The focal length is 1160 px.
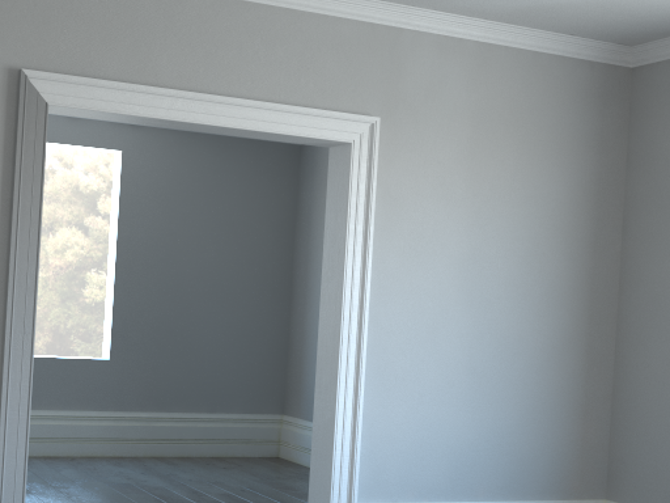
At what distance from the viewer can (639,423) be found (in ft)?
19.9

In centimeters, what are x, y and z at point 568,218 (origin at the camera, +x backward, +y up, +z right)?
(-615, 17, 121)

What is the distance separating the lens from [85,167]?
11.4 metres

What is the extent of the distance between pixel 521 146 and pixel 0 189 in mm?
2656

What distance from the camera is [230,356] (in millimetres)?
9593

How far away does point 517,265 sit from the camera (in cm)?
599

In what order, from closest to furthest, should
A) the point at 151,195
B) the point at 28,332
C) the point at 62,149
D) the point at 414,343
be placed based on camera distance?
the point at 28,332, the point at 414,343, the point at 151,195, the point at 62,149

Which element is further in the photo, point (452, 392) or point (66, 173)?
point (66, 173)

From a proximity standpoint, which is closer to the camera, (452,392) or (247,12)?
(247,12)

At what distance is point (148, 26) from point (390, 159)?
4.38 feet

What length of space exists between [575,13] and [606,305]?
5.13 feet

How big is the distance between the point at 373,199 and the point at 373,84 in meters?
0.56

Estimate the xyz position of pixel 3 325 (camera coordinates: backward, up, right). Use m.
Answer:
(-4.78, -0.31, -1.39)

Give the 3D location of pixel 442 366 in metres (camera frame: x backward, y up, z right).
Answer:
(-5.78, -0.57, 0.53)

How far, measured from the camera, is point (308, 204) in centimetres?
969

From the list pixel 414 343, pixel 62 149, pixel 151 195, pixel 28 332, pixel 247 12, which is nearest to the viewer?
pixel 28 332

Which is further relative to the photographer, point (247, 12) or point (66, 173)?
point (66, 173)

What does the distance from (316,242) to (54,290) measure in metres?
3.17

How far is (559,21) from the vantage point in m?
5.80

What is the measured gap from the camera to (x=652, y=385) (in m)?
6.01

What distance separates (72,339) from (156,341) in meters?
2.36

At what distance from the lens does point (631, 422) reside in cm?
612

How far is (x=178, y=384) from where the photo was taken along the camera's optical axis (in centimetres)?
937
